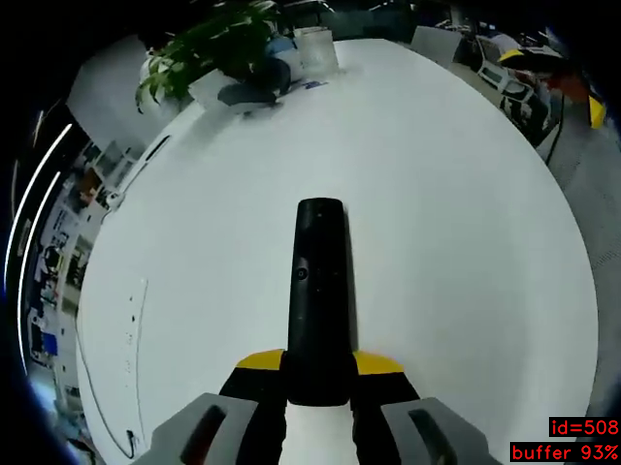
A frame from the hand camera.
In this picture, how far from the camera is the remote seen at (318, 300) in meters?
0.120
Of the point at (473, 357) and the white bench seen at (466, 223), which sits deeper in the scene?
white bench seen at (466, 223)
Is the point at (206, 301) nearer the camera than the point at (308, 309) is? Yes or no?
No
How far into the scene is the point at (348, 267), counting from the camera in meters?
0.158
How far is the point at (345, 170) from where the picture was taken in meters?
0.203
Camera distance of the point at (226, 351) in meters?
0.148
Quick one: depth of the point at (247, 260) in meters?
0.182
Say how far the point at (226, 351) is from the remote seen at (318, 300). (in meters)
0.103
